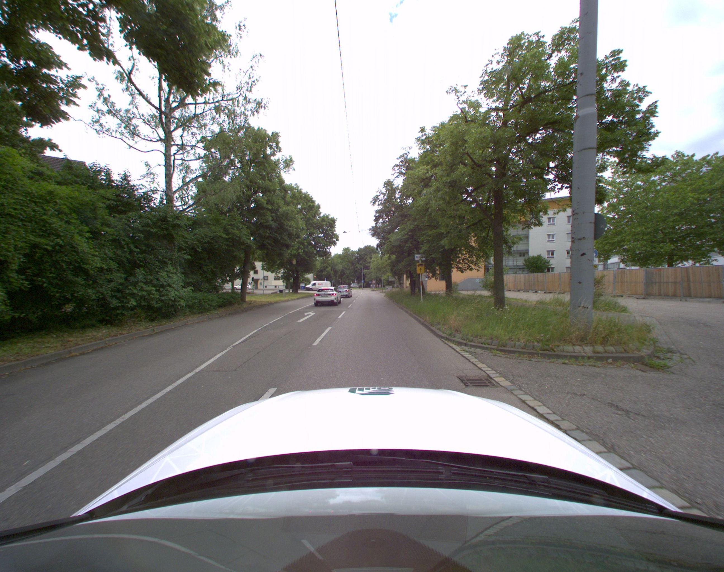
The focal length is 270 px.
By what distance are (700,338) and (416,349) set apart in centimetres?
669

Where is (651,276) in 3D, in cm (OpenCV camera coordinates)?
(2009, -56, 1914)

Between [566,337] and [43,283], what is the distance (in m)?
12.3

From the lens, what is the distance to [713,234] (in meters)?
23.9

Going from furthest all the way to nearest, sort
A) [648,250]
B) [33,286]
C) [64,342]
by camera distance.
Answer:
[648,250] > [64,342] > [33,286]

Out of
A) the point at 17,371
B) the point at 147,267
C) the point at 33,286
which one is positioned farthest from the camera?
the point at 147,267

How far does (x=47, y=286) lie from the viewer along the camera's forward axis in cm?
797

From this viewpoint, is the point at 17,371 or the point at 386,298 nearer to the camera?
the point at 17,371

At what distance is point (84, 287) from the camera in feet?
26.3

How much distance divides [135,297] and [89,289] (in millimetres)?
2083

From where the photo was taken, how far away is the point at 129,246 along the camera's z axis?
9786 millimetres

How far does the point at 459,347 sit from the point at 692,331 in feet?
21.2

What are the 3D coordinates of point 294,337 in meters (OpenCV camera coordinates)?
(-2.22, 1.61, 8.33)

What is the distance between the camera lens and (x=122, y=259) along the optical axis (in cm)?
904

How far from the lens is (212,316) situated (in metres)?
14.0

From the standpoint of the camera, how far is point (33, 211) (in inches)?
253

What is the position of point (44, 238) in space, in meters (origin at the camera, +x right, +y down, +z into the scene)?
(-7.70, -1.07, 6.47)

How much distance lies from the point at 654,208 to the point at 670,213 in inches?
118

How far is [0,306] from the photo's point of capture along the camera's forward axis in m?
5.45

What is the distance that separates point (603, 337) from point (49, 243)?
12647 millimetres

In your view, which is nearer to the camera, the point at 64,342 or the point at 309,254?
the point at 64,342

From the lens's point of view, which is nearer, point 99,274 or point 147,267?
point 99,274

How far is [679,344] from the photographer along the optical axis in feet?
19.6
